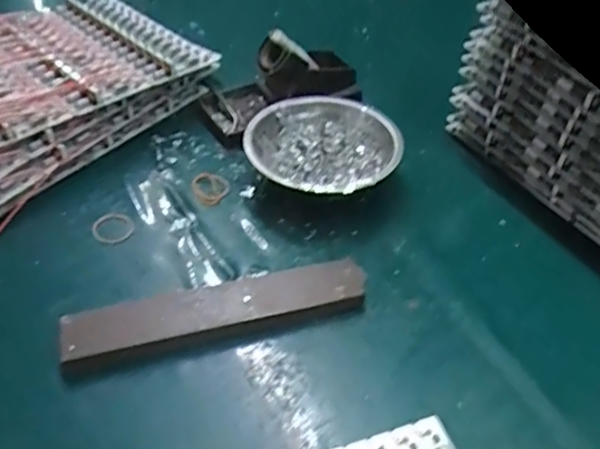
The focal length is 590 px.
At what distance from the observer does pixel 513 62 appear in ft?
1.541

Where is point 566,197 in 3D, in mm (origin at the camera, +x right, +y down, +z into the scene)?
(212, -21, 468)

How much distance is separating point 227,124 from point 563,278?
31.9cm

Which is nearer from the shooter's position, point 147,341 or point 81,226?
point 147,341

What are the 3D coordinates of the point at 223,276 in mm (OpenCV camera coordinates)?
(-56, 38, 431)

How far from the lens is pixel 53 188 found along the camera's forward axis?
1.649 ft

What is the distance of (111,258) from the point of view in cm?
44.7

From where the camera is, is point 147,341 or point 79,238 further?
point 79,238

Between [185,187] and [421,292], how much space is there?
0.722 ft

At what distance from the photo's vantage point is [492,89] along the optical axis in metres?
0.502

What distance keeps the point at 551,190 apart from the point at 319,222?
0.191 meters

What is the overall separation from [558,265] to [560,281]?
1.7 centimetres

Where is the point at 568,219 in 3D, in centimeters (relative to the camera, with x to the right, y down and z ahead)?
(22.0, -0.4, 48.3)

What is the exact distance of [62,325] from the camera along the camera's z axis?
39.0cm

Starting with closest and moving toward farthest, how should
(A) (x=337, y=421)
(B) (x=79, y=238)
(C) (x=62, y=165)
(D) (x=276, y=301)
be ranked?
(A) (x=337, y=421), (D) (x=276, y=301), (B) (x=79, y=238), (C) (x=62, y=165)

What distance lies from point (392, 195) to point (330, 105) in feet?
0.332

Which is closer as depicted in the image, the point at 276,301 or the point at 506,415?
the point at 506,415

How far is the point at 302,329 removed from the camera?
1.313ft

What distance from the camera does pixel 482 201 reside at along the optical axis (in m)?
0.497

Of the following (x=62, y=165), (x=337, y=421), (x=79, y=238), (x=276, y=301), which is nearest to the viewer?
(x=337, y=421)

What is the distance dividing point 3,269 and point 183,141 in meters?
0.194

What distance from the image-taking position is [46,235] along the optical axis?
17.87 inches

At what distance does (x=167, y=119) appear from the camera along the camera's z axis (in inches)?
22.54
